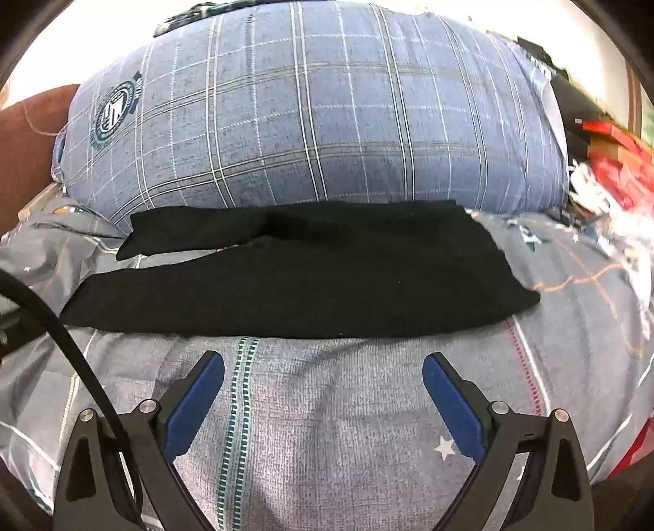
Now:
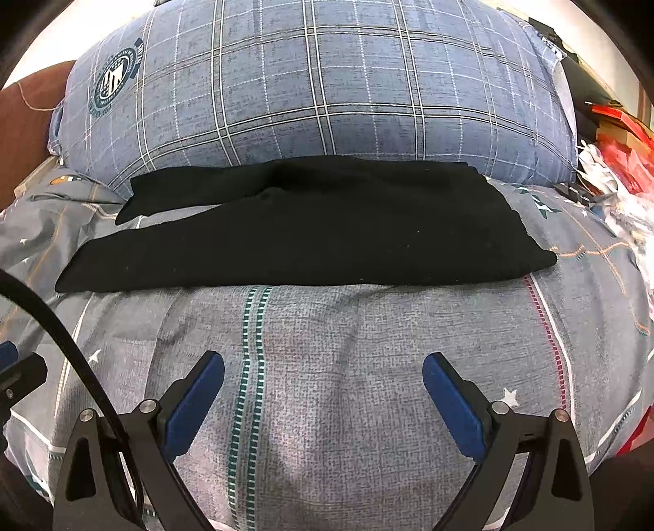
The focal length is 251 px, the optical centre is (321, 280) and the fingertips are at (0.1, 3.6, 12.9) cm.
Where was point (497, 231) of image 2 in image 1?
[481, 273]
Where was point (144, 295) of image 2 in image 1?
[144, 338]
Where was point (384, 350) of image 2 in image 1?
[359, 399]
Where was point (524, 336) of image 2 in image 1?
[500, 379]
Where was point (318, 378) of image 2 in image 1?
[295, 425]
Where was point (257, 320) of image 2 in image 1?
[245, 371]
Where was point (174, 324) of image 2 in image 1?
[171, 368]
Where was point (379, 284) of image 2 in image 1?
[357, 338]
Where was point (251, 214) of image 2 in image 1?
[243, 264]
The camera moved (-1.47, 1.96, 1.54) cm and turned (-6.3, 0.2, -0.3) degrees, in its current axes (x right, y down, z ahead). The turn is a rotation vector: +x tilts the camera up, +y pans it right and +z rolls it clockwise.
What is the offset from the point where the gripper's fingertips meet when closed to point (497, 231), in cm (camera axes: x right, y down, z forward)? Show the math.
Match in image 1: (481, 273)
Lens distortion: too large to triangulate
Estimated depth ≈ 19.9 cm
Right of the camera ≈ 17.4 cm
Down from the camera ≈ -4.9 cm
From the fingertips = (right, down, depth) − fingertips = (17.4, -4.9, 19.9) − (0.1, 3.6, 12.9) = (17.3, -8.5, 7.0) cm
Between the fingers? no
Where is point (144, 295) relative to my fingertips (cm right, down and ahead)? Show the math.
Match in image 1: (144, 338)
Lens distortion: too large to triangulate
Estimated depth ≈ 18.6 cm
Right of the camera ≈ -16.0 cm
Down from the camera ≈ 1.3 cm
From the fingertips = (right, down, depth) − fingertips = (-16.0, 1.3, 18.6) − (0.1, 3.6, 12.9) = (-16.1, -2.3, 5.7) cm
Between the fingers? no
